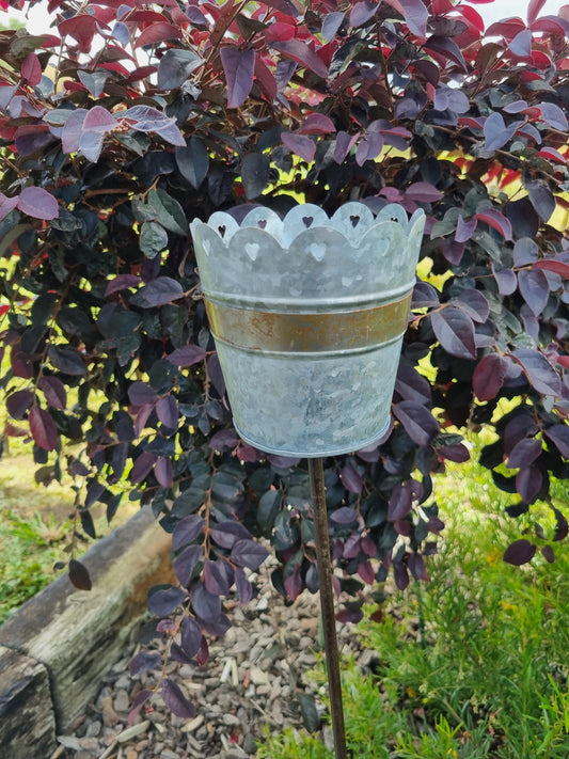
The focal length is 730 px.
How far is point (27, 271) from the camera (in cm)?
59.3
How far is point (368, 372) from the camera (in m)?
0.44
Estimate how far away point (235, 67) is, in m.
0.46
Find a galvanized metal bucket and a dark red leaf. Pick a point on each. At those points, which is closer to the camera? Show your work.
Galvanized metal bucket: pixel (309, 320), depth ≈ 40.4 cm
Dark red leaf: pixel (238, 73), depth ≈ 46.1 cm
Depths: 40.4 < 46.1
Closer to the camera: galvanized metal bucket
